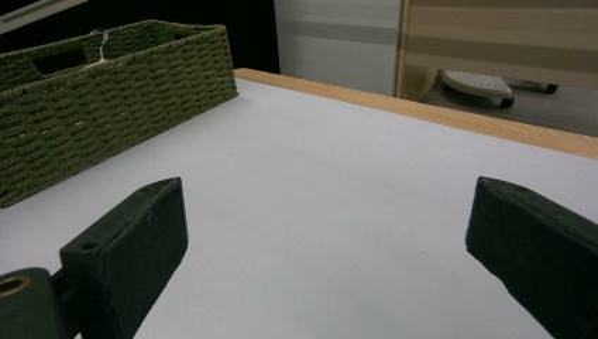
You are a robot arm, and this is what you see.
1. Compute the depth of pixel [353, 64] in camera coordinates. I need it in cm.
Pixel [353, 64] has a depth from the camera of 159.7cm.
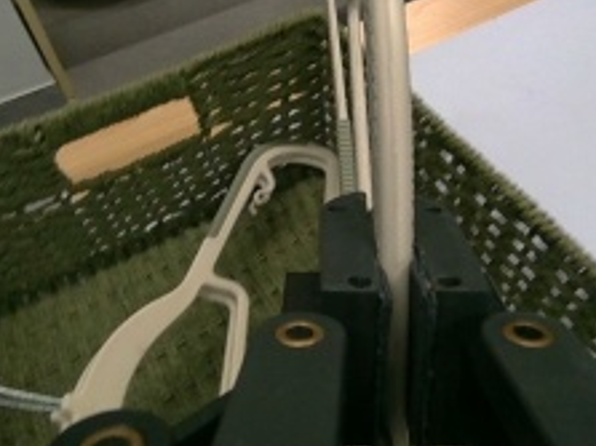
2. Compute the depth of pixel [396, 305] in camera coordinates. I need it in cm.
Pixel [396, 305] has a depth from the camera of 8.8cm.
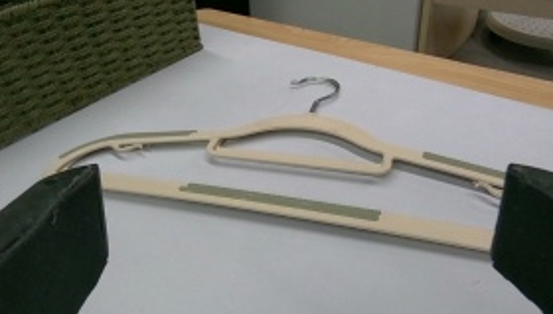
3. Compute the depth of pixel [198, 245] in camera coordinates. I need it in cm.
Pixel [198, 245] has a depth from the camera of 29.5cm.
